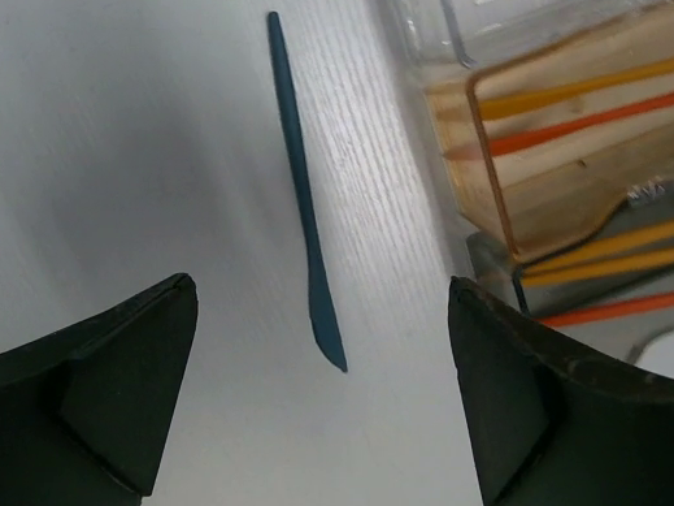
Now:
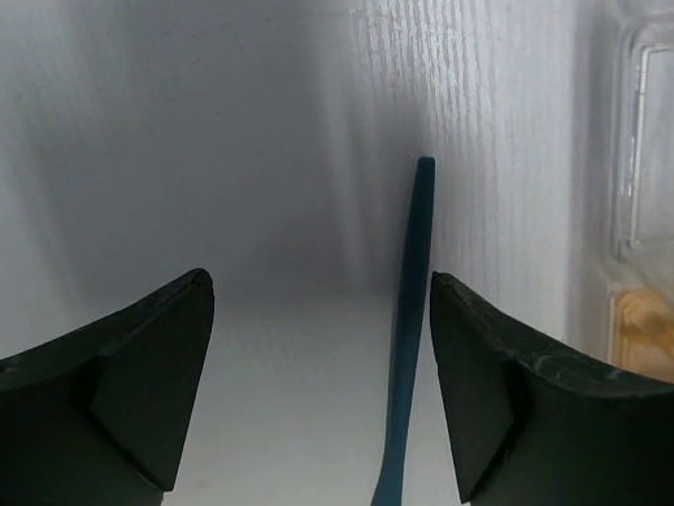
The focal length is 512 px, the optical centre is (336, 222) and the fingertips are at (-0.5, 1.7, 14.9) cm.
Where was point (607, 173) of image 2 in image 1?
[392, 10]
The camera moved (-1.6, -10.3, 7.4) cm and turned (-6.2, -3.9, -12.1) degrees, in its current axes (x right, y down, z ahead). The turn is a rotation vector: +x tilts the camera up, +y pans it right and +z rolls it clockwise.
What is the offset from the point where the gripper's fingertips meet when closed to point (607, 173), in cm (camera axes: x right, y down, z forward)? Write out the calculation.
In image 1: (392, 10)
Lens distortion: small
Without the rotation = (392, 10) rotated by (6.2, 3.9, 12.1) degrees = (484, -39)
Disparity in y = -39 - 173 = -212 px
Pixels from centre = -39 - 222 = -261 px
Depth = (focal length * move down - pixels from centre * move ahead) / disparity = (512 * (-10.3) - (-261) * 7.4) / (-212) = (-5273.6 - (-1931.4)) / (-212) = -3342.2 / (-212) = 15.8 cm
Right of the camera = (x - centre x) * depth / focal length = (607 - 336) * 15.8 / 512 = 8.4 cm
Down from the camera = (y - centre y) * depth / focal length = (173 - 222) * 15.8 / 512 = -1.5 cm
From the fingertips = (right, down, depth) - fingertips = (8.4, -1.5, 15.8) - (-0.5, 1.7, 14.9) = (8.9, -3.2, 0.9) cm
Between the fingers? no
